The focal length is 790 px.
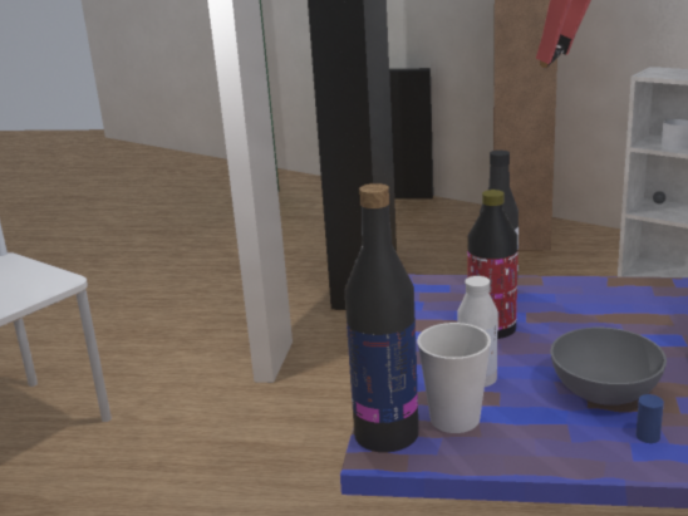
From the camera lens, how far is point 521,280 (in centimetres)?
128.8

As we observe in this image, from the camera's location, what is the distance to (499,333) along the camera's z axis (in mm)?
1113

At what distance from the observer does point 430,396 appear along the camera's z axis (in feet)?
3.009

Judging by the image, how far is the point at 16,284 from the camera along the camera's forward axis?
2284 millimetres

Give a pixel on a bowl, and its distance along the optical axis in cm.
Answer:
(608, 364), 101.1 cm

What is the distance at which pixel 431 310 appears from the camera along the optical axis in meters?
1.211

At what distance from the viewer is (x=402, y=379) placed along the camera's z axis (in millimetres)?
868

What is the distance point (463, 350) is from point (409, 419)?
0.370 ft

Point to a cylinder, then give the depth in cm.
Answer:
[649,418], 86.2 cm

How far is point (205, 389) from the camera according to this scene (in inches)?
101.24

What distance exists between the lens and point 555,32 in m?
1.055

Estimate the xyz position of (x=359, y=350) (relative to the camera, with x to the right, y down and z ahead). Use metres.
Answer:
(0.018, 0.100, 0.858)

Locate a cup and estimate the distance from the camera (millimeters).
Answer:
[455,376], 880 millimeters

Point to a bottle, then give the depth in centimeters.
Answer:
(496, 259), 106.8 centimeters

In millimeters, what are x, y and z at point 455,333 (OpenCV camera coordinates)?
(134, 91, 945)
